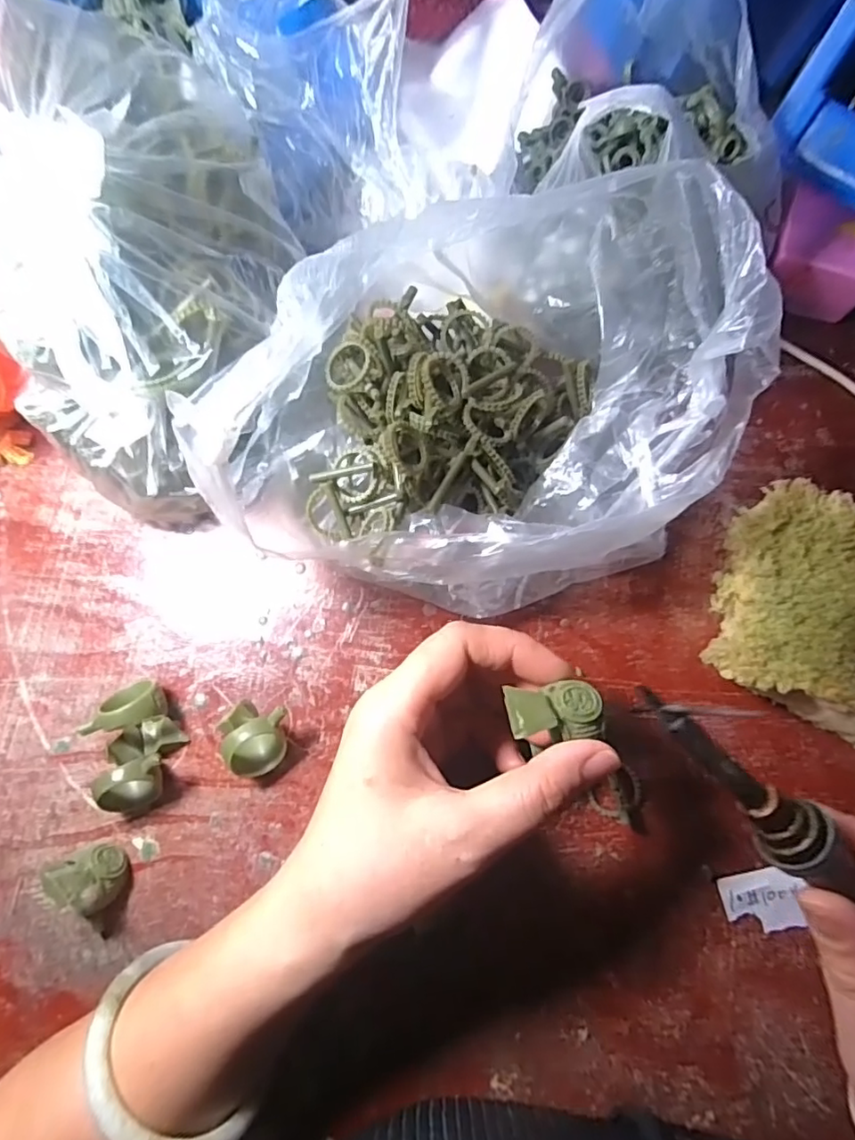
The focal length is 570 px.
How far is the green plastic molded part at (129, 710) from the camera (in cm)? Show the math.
Edges: (78, 732), (166, 694)
Actual size ≈ 4.4 cm
Apparent size = √((166 − 78)² + (732 − 694)²) = 96 px
Distance = focal length × actual size / apparent size = 570 × 4.4 / 96 = 26.1 cm
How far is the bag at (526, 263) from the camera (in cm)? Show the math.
Edges: (197, 488), (782, 296)
Actual size ≈ 26.4 cm
Apparent size = √((782 − 197)² + (488 − 296)²) = 616 px
Distance = focal length × actual size / apparent size = 570 × 26.4 / 616 = 24.4 cm
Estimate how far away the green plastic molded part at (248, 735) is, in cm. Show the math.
Edges: (250, 701), (250, 779)
Actual size ≈ 3.5 cm
Apparent size = 779 − 701 = 78 px
Distance = focal length × actual size / apparent size = 570 × 3.5 / 78 = 25.6 cm
